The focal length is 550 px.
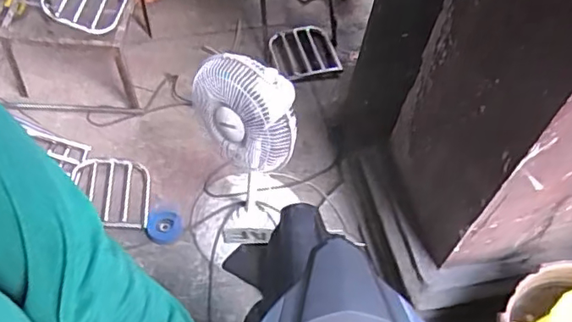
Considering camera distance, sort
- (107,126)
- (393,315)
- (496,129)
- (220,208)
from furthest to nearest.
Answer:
(107,126)
(220,208)
(496,129)
(393,315)

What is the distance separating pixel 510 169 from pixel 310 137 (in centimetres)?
78.8

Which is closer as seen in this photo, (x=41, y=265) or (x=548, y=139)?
(x=41, y=265)

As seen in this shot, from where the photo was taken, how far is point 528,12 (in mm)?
973

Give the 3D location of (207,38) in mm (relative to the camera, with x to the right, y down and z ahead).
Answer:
(-311, -479, 2139)

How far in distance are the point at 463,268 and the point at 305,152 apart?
1.925ft

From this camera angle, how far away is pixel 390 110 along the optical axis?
1.610 metres

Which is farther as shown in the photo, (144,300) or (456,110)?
(456,110)

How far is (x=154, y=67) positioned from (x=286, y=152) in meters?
1.033

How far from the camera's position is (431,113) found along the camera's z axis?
133.8cm

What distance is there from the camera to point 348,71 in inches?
78.42

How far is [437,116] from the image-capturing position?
4.310 feet

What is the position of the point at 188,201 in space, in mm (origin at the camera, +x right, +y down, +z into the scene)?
(-302, 123, 1662)

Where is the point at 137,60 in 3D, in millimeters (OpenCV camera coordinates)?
(-553, -371, 1999)

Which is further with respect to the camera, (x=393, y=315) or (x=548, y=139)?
(x=548, y=139)

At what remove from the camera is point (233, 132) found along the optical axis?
1.137m

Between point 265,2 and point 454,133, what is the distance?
1.101m

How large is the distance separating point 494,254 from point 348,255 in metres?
0.918

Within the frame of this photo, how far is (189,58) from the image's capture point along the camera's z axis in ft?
6.532

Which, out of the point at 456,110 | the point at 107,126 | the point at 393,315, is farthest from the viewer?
the point at 107,126

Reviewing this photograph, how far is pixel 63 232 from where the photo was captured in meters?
0.389

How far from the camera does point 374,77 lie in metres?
1.636

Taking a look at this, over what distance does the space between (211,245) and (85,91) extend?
757 millimetres
